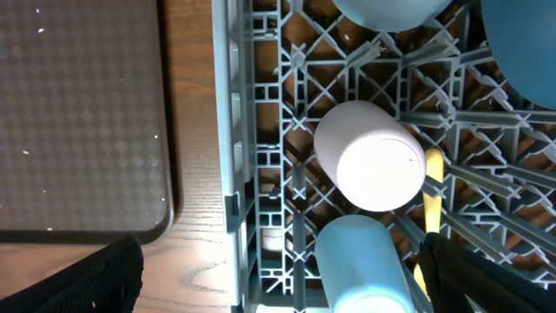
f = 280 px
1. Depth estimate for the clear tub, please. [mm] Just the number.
Not in frame.
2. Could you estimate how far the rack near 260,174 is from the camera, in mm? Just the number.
304
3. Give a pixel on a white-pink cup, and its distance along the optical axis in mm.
373,156, 175 mm
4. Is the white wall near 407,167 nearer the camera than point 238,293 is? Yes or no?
Not visible.
